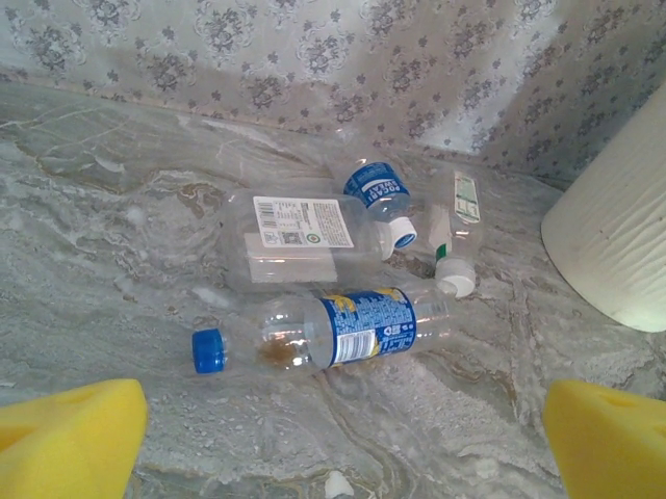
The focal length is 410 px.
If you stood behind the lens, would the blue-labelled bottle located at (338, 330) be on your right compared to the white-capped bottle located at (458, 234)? no
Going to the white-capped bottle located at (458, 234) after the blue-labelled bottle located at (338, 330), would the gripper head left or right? right
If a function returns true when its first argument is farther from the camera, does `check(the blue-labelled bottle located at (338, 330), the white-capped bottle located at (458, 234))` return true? no
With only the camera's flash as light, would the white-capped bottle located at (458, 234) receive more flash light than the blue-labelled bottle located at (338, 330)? no
